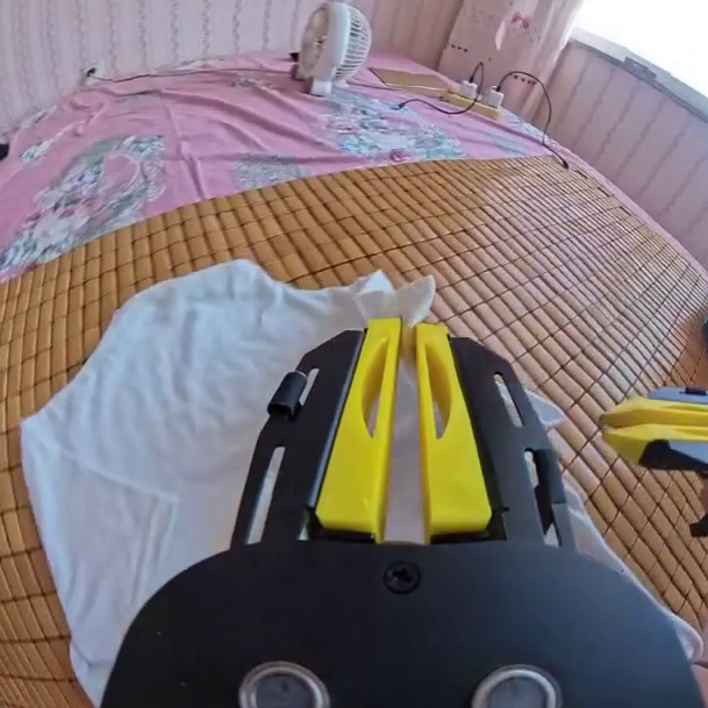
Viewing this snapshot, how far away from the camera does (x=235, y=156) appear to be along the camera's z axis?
18.81 inches

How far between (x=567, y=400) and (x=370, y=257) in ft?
0.929

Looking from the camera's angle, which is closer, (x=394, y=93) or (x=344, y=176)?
(x=344, y=176)

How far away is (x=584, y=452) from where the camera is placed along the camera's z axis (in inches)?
10.73

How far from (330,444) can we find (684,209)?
155.1cm

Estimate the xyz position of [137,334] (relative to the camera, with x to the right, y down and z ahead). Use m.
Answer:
(-0.213, -0.014, 0.287)

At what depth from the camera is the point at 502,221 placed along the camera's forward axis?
46.2 centimetres

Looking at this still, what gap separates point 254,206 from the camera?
1.358 ft

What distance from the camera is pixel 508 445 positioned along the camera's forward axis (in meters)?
0.072

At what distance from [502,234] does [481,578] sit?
1.639 feet

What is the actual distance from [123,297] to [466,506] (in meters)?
0.391

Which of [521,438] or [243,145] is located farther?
[243,145]

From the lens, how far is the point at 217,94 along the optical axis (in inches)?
24.88

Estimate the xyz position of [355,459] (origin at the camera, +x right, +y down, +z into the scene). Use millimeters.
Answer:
(0, 25, 76)

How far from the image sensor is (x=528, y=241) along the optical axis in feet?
1.454

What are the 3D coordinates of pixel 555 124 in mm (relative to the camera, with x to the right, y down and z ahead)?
(889, -1051, 1067)

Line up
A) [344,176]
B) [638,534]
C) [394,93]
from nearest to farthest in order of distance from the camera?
[638,534] → [344,176] → [394,93]

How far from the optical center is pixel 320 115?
23.55 inches

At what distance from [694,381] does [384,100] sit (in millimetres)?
943

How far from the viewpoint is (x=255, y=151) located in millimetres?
490

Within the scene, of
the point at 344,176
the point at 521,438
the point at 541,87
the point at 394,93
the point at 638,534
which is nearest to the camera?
the point at 521,438

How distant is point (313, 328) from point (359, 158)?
1.216 ft

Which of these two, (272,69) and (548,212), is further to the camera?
(272,69)
